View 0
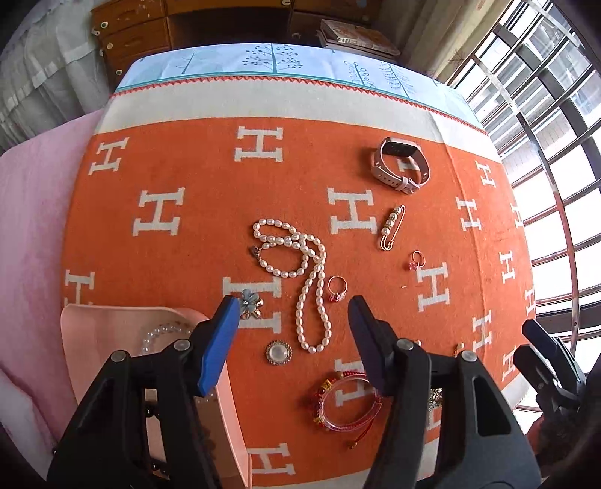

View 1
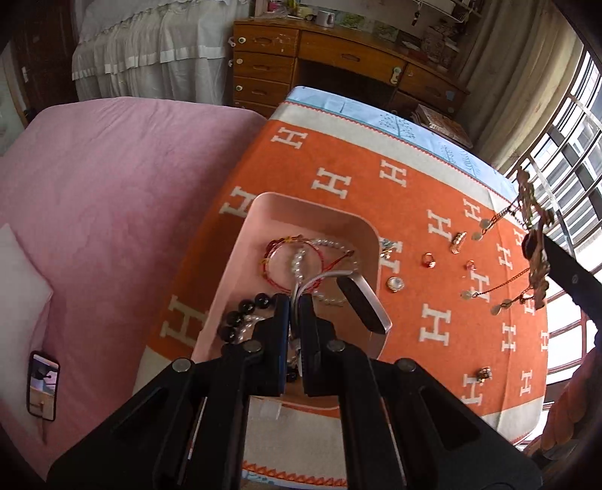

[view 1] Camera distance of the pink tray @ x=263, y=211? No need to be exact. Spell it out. Twenty-four centimetres
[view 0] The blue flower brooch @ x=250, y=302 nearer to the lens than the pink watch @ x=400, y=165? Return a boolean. True
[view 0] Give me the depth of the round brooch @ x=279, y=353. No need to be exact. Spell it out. Sixteen centimetres
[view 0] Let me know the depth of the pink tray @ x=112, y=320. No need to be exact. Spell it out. Fourteen centimetres
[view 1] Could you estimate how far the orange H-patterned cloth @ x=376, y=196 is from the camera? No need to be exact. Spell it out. Thirty-one centimetres
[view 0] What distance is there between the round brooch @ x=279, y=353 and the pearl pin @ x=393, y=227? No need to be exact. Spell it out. Fifteen centimetres
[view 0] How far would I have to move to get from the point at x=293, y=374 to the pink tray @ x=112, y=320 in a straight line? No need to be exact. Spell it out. Sixteen centimetres
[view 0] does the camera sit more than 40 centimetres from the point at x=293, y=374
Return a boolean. False
